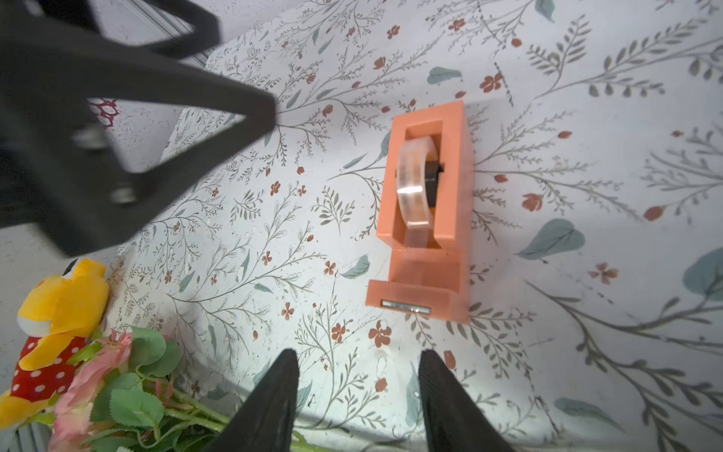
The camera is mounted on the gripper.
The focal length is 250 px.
If the gripper had to move its fingertip point to the tape roll, what x, y, z displacement in inches along the camera axes (x right, y down, z forward) would that be?
(1.2, -3.4, 1.4)
so where's the orange dispenser relative to the camera? x, y, z please, in inches, axes x right, y down, z forward.
(1.4, 0.8, 5.9)
